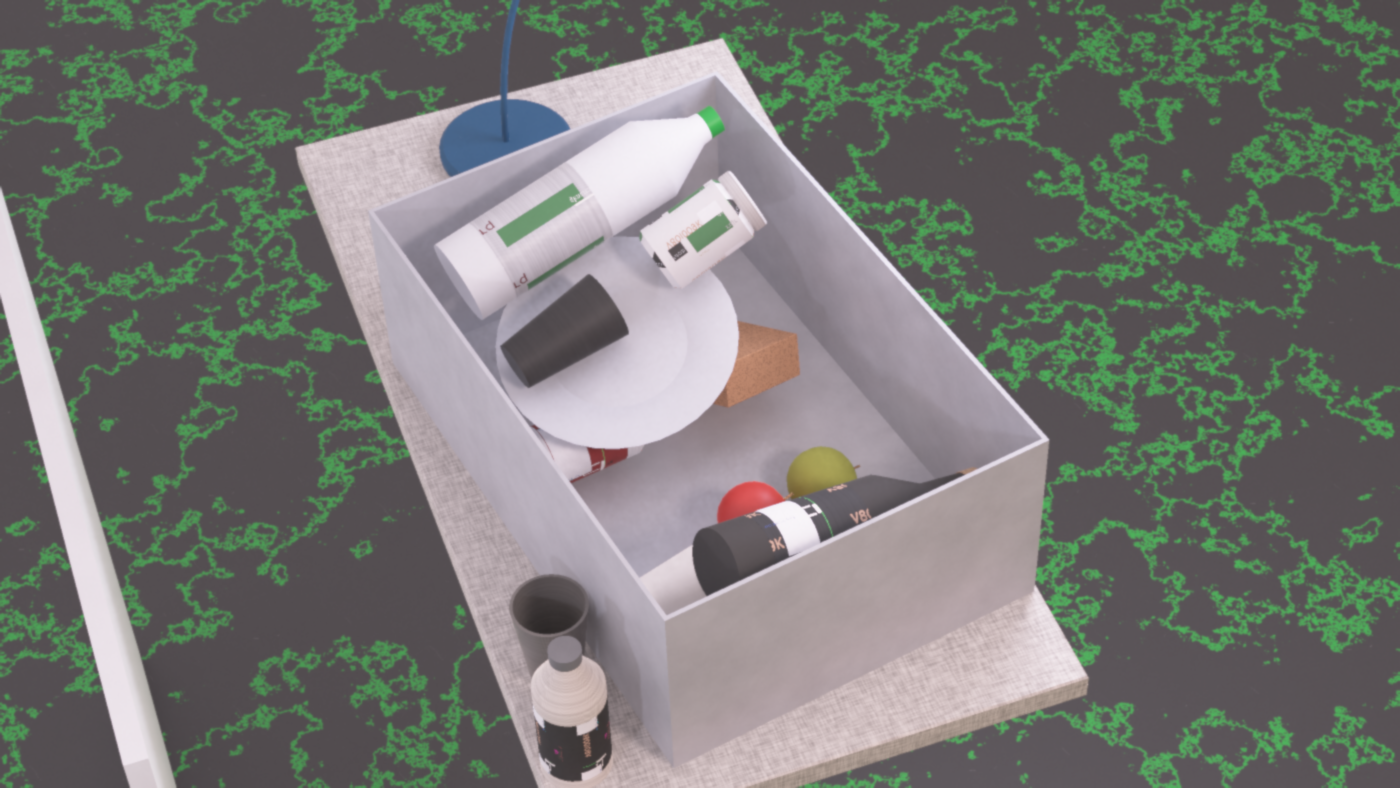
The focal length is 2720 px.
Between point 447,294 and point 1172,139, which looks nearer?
point 447,294

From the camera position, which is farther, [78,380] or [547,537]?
[78,380]

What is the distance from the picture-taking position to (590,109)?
3.116m

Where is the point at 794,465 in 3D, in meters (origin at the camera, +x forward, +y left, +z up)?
(2.658, -0.092, -0.070)

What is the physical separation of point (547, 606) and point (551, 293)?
0.350 meters

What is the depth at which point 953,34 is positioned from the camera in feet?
14.533

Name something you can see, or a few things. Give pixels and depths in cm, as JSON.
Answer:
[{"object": "plate", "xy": [637, 367], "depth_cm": 269.0}, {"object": "cup", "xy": [565, 332], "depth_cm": 264.2}]

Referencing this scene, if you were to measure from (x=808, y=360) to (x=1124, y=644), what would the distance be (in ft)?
3.092

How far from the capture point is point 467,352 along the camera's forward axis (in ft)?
8.417

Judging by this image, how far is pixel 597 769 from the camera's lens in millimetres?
2469

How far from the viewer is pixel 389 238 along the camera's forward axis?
2664mm

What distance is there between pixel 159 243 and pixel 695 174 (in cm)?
149.7

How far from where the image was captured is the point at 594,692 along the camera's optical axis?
2.400 m

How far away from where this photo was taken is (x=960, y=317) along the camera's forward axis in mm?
3994

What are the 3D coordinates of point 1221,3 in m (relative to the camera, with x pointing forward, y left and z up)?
(4.463, -0.857, 0.642)

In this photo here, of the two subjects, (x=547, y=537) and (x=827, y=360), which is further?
(x=827, y=360)

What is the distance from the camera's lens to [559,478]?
2452 millimetres

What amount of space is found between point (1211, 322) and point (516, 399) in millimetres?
1602
